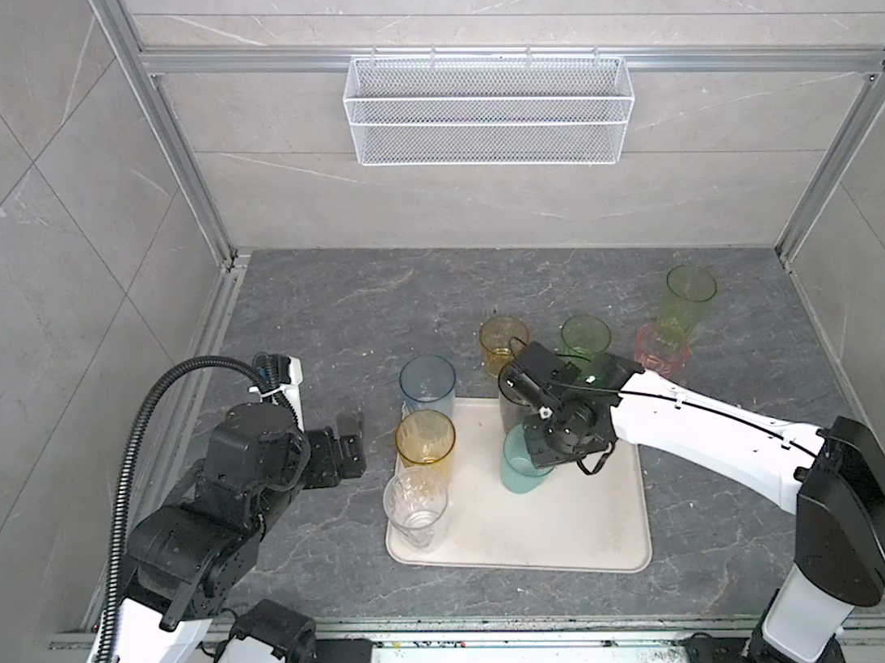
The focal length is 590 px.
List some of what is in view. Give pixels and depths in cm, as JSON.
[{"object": "short clear glass", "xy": [415, 511], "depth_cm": 87.8}, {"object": "tall blue glass", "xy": [428, 375], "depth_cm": 87.4}]
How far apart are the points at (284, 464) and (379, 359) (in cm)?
54.5
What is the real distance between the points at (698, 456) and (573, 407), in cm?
12.7
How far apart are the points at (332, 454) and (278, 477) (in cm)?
9.3
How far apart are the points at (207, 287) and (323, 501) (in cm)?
58.1
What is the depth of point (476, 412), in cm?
98.4
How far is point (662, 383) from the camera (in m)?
0.580
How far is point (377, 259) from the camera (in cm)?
122.8
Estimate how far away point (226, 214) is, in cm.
120.6
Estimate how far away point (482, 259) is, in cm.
122.5
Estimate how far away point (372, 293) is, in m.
1.168
